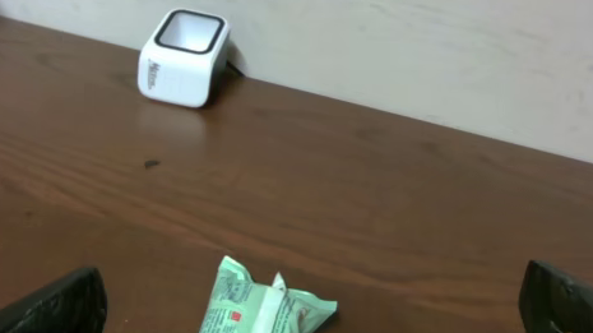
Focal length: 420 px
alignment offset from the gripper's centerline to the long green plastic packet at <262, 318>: left 2.5 cm; down 11.5 cm
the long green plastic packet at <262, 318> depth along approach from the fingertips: 10.2 cm
